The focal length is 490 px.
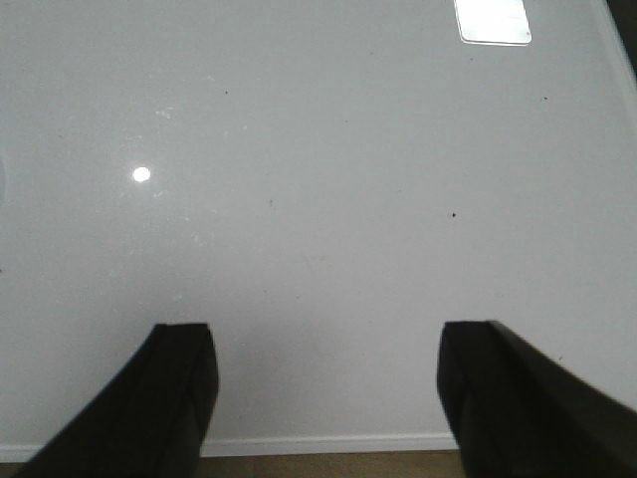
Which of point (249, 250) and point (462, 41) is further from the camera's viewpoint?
point (462, 41)

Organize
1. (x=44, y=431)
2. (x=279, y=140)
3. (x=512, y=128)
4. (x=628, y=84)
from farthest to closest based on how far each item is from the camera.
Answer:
(x=628, y=84) → (x=512, y=128) → (x=279, y=140) → (x=44, y=431)

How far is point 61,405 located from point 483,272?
31.5cm

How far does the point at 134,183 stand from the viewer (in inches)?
15.40

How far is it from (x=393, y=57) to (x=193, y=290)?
289 mm

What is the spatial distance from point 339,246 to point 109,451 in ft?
1.03

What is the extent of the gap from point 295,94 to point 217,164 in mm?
101

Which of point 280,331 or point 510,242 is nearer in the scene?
point 280,331

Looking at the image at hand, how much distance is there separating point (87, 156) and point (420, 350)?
0.30 m

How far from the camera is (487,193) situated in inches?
16.47

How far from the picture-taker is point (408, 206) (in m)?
0.41

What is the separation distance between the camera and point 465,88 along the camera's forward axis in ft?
1.53

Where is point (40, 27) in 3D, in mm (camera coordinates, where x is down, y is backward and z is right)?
(-182, -449, -250)

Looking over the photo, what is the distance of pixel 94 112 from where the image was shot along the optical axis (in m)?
0.42

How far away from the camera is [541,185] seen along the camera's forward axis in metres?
0.43

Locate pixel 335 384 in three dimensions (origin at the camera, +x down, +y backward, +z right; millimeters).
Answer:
(109, -342, 14)

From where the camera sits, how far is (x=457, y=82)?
0.47 metres

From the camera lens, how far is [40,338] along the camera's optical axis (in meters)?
0.34

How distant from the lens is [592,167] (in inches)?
17.33

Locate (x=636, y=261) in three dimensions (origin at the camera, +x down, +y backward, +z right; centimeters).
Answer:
(2.8, -40.4, 26.3)

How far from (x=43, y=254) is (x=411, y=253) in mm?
276

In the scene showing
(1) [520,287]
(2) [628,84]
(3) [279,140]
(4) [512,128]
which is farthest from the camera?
(2) [628,84]

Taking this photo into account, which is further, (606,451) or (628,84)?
(628,84)
